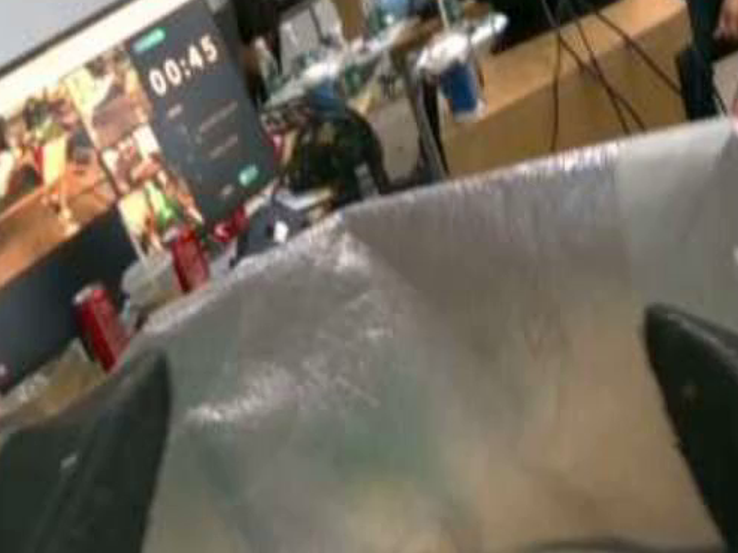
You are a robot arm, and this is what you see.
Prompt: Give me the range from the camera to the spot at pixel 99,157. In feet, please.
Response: Roughly 4.2 feet

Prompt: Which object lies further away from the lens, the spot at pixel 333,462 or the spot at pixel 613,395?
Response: The spot at pixel 333,462

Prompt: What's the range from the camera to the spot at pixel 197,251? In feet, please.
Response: Roughly 4.2 feet

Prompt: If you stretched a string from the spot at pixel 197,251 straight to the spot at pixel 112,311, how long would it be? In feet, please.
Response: Roughly 0.5 feet

